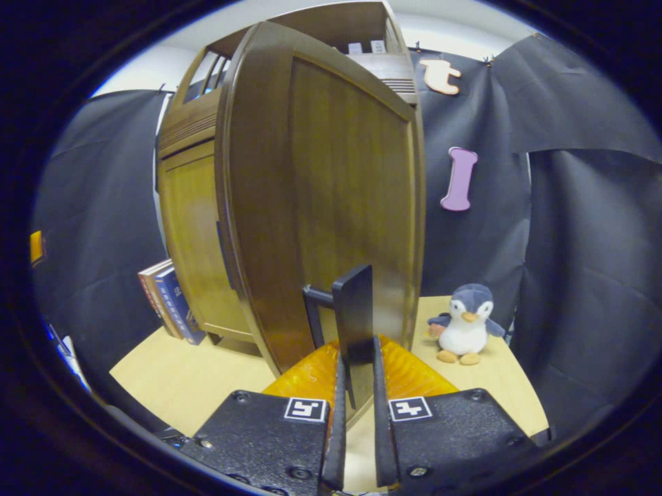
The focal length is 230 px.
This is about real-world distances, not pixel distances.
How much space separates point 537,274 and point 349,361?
958mm

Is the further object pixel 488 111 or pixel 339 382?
pixel 488 111

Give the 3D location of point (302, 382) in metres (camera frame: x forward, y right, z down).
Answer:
(0.084, -0.016, 0.070)

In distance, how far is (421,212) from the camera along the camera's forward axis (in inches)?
12.02

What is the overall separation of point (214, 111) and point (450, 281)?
1.069 meters

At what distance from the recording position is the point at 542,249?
1.859ft

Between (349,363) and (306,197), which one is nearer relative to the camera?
(349,363)

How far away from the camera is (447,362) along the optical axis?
1.436 ft

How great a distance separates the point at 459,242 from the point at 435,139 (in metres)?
0.505

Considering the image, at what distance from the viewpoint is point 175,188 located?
1.268 ft

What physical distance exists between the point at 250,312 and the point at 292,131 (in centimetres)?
12.3

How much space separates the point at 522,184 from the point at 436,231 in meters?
0.506

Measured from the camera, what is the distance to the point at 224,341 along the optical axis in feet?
1.912

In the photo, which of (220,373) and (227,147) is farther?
(220,373)

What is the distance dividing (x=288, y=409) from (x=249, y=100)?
0.159 metres

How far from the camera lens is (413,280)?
1.125 ft

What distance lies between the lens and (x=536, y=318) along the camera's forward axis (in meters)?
0.560

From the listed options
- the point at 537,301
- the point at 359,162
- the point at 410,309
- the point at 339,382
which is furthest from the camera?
the point at 537,301

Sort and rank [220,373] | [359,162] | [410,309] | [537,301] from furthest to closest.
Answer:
1. [537,301]
2. [220,373]
3. [410,309]
4. [359,162]

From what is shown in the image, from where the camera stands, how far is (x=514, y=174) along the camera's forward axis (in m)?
0.664

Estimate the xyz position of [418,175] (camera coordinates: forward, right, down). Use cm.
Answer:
(28.5, 12.3, -12.1)

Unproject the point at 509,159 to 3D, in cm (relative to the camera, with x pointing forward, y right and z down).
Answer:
(65.4, 76.2, -45.8)

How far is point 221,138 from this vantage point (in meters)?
0.086
